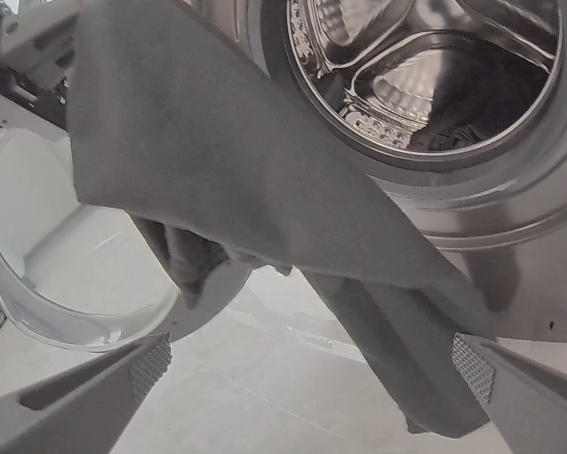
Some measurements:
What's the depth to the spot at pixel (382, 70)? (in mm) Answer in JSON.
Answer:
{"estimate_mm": 514}
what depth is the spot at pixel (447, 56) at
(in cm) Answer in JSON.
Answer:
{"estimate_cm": 42.4}
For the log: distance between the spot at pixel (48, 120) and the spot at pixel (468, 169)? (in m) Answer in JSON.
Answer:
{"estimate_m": 0.380}
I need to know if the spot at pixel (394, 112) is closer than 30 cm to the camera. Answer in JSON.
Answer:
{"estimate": false}
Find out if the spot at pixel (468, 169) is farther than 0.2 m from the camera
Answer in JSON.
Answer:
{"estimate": true}
